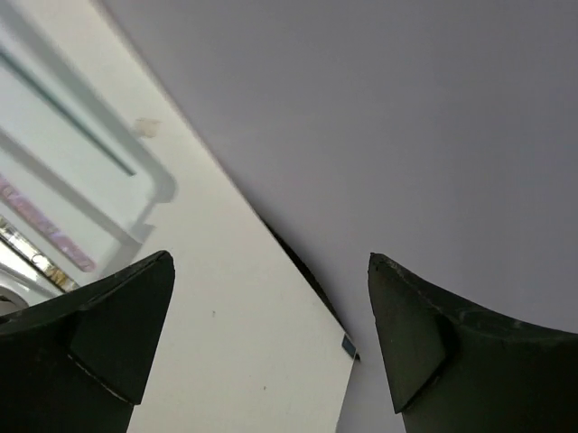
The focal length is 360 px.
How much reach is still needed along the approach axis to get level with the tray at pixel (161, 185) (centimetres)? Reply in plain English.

Along the tool axis, the tray at pixel (161, 185) sits beyond the tool tip by 20.3 centimetres.

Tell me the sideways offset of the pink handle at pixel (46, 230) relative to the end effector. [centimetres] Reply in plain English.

The left/right displacement of the pink handle at pixel (46, 230) relative to the tool tip is 20.6 centimetres to the left.

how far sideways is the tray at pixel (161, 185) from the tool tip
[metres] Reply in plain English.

The arm's lateral step to align the jaws with the tray at pixel (161, 185) is 0.134 metres to the left.

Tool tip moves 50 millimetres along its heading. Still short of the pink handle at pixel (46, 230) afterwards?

yes

